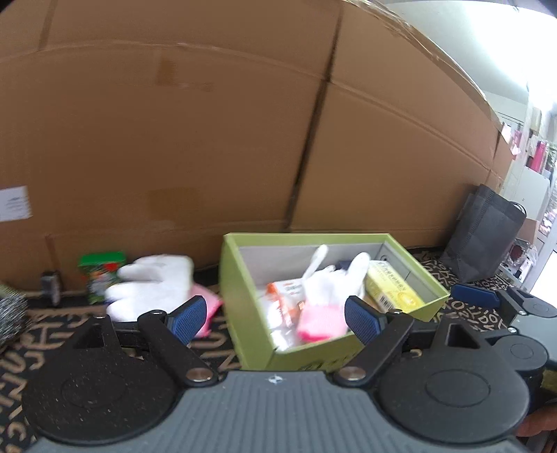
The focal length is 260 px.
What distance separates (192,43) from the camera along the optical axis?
0.650 feet

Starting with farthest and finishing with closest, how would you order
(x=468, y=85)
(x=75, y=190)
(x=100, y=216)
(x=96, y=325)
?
(x=468, y=85) → (x=100, y=216) → (x=75, y=190) → (x=96, y=325)

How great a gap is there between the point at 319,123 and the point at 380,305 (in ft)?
0.826

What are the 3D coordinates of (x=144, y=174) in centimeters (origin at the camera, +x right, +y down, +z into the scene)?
(-14.4, -6.6, 25.3)

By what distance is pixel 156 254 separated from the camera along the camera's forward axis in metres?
0.309

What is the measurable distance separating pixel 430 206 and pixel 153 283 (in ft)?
1.915

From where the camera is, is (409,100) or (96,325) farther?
(409,100)

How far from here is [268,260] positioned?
0.333m

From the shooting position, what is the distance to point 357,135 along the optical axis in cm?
34.2

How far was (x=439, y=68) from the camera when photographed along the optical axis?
32.9 centimetres

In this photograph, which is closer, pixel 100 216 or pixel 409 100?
pixel 100 216

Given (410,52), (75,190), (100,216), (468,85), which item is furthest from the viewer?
(468,85)

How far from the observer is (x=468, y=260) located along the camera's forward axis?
1.800ft

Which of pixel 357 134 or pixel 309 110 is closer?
pixel 309 110

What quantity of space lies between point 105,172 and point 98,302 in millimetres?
167

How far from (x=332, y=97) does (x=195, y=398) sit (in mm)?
340

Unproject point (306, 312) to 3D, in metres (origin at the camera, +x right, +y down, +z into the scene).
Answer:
(0.034, 0.087, 0.277)

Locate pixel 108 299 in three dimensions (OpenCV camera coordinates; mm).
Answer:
(-185, 71, 237)

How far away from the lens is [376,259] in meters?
0.440

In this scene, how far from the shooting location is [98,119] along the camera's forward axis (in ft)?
0.644

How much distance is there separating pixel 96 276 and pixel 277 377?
0.299 meters

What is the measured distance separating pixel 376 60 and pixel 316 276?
314 millimetres

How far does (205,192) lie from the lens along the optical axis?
30.0 centimetres
